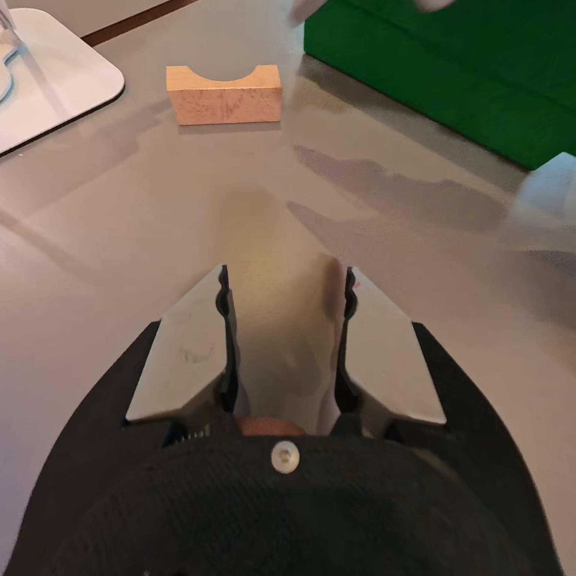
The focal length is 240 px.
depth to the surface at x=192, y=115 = 21 centimetres.
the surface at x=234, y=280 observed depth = 17 centimetres.
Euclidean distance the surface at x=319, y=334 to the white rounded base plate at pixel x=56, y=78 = 32 centimetres.
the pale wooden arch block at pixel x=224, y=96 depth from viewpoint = 20 centimetres.
